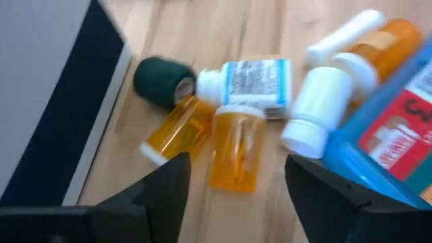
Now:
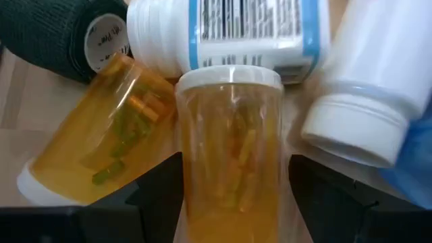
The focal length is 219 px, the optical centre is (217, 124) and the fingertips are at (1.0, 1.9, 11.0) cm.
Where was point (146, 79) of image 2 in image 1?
[201, 110]
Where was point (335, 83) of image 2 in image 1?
[294, 114]
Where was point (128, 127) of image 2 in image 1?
[187, 134]
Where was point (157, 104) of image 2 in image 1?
[204, 123]
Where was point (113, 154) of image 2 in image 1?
[178, 148]
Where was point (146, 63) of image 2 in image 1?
[202, 102]
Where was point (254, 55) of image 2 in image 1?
[255, 102]
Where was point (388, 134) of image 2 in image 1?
[317, 138]
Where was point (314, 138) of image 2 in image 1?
[283, 140]
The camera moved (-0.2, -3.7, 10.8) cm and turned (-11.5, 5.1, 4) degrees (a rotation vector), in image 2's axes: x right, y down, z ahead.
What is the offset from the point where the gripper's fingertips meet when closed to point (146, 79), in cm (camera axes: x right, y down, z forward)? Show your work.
In image 1: (201, 110)
Lens distortion: small
Without the rotation = (201, 110) rotated by (11.5, -5.1, -4) degrees = (178, 66)
Disparity in x = 178 - 146 = 32 px
Pixels from centre = 178 - 217 = -39 px
Depth = (focal length · move right - pixels from centre · move ahead) / disparity = (219 · (-0.2) - (-39) · 10.8) / 32 = (-43.8 - (-421.2)) / 32 = 377.4 / 32 = 11.8 cm
Right of the camera = (x - centre x) · depth / focal length = (146 - 217) · 11.8 / 219 = -3.8 cm
Down from the camera = (y - centre y) · depth / focal length = (79 - 124) · 11.8 / 219 = -2.4 cm
From the fingertips = (right, down, depth) - fingertips = (-3.8, -2.4, 11.8) - (1.0, 1.9, 11.0) = (-4.8, -4.3, 0.8) cm
Between the fingers? no
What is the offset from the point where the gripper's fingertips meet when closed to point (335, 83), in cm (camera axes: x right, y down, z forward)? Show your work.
In image 1: (294, 114)
Lens distortion: small
Without the rotation = (294, 114) rotated by (11.5, -5.1, -4) degrees = (272, 65)
Disparity in x = 272 - 335 = -63 px
Pixels from centre = 272 - 217 = 55 px
Depth = (focal length · move right - pixels from centre · move ahead) / disparity = (219 · (-0.2) - 55 · 10.8) / (-63) = (-43.8 - 594) / (-63) = -637.8 / (-63) = 10.1 cm
Right of the camera = (x - centre x) · depth / focal length = (335 - 217) · 10.1 / 219 = 5.4 cm
Down from the camera = (y - centre y) · depth / focal length = (83 - 124) · 10.1 / 219 = -1.9 cm
From the fingertips = (right, down, depth) - fingertips = (5.4, -1.9, 10.1) - (1.0, 1.9, 11.0) = (4.4, -3.8, -0.9) cm
Between the fingers? no
